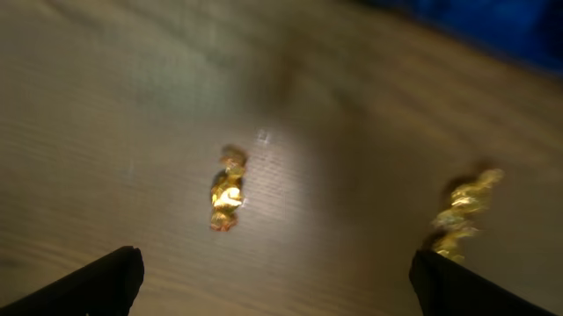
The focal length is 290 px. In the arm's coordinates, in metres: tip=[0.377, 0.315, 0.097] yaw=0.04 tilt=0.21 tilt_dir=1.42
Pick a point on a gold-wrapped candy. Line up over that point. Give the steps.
Gold-wrapped candy: at (227, 197)
Where the gripper would land: (276, 159)
Offset right in the image ≈ -0.036 m
Offset up in the image ≈ -0.029 m
Image right, in the arm's axes = (cos(yaw), sin(yaw)) = (cos(0.04), sin(0.04)) = (0.999, 0.040)
Image up, in the arm's axes = (-sin(yaw), cos(yaw)) = (-0.040, 0.999)
Move = offset right × image right + offset up × image up = -0.036 × (0.999, 0.040) + (-0.029) × (-0.040, 0.999) = (-0.035, -0.030) m
Goal = tip + move = (0.377, 0.315) + (-0.035, -0.030) = (0.342, 0.285) m
Distance to move = √((-0.035)² + (-0.030)²) = 0.046 m
Lined up before moving (within 0.02 m)? 0.046 ≥ 0.02, so no
